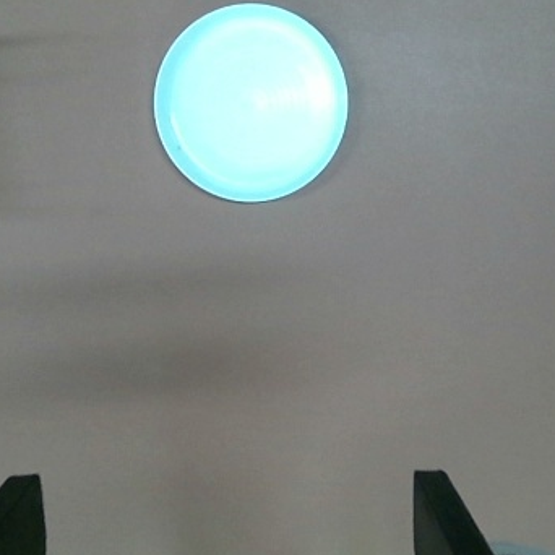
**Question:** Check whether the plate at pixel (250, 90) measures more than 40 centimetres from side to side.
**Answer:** no

